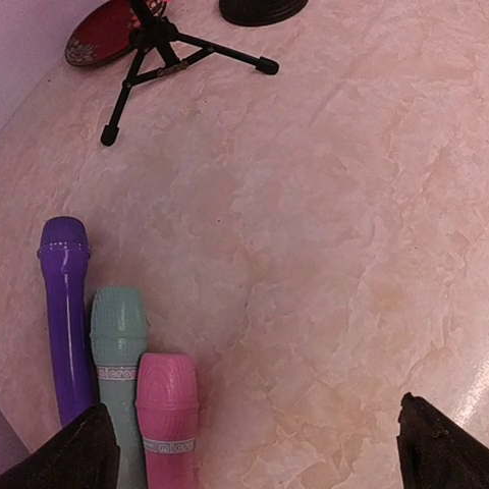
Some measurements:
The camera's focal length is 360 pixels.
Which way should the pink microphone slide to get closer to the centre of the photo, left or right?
right
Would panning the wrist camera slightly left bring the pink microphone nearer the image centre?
yes
